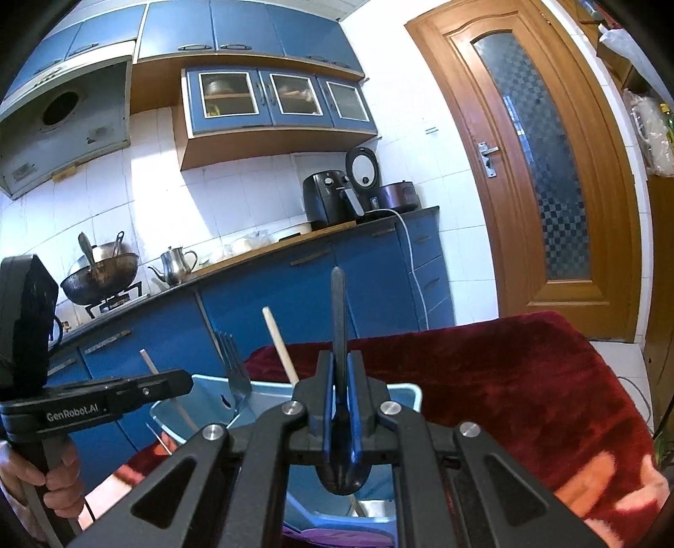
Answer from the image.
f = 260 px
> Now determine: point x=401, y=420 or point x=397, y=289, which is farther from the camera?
point x=397, y=289
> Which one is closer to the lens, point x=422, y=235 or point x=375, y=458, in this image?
point x=375, y=458
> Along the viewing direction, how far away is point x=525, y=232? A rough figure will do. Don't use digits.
ninety-seven centimetres
